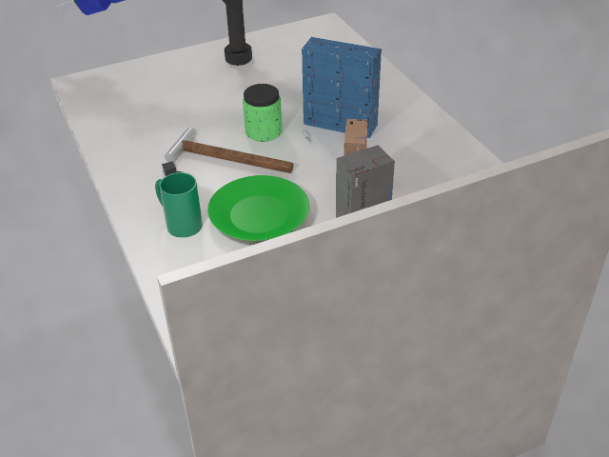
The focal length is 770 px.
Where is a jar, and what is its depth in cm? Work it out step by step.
Position in the image: (262, 112)
Edge pixels: (261, 84), (263, 141)
Apparent size = sqrt((263 - 261)**2 + (141 - 84)**2) = 57 px
Real size ~ 13.0 cm
Distance = focal length * real size / apparent size = 770 * 13.0 / 57 = 175.6 cm
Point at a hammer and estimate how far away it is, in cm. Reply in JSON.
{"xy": [223, 153], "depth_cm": 173.2}
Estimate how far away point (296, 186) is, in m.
1.634
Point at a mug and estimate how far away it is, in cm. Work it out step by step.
Position in the image: (180, 206)
Edge pixels: (173, 173), (186, 236)
Apparent size = sqrt((186 - 173)**2 + (236 - 173)**2) = 64 px
Real size ~ 12.9 cm
Distance = focal length * real size / apparent size = 770 * 12.9 / 64 = 155.2 cm
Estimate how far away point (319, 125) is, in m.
1.833
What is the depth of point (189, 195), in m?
1.494
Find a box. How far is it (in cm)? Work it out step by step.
Position in the image: (340, 84)
Edge pixels: (337, 131), (342, 42)
Apparent size = sqrt((342 - 337)**2 + (131 - 42)**2) = 89 px
Real size ~ 20.9 cm
Distance = focal length * real size / apparent size = 770 * 20.9 / 89 = 180.8 cm
